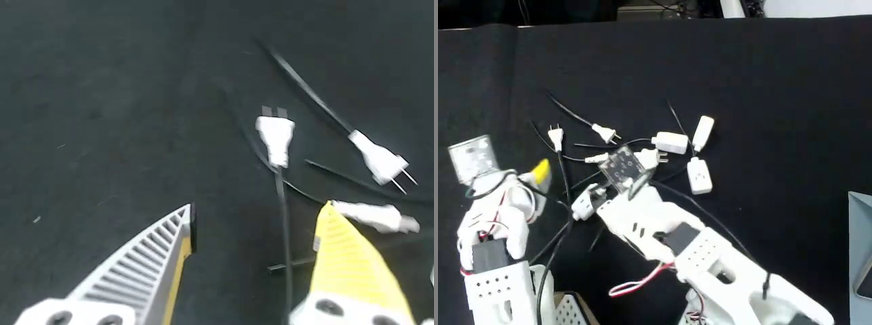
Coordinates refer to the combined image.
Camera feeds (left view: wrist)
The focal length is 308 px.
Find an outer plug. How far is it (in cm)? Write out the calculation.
Location: (274, 135)
Opposite edges: (259, 134), (291, 139)
Apparent size = √((291 - 259)² + (139 - 134)²) = 32 px
Real size ≈ 2.4 cm
Depth = focal length × real size / apparent size = 308 × 2.4 / 32 = 23.1 cm
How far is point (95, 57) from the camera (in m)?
0.257
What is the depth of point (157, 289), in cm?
8.4
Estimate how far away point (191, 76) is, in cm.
25.8
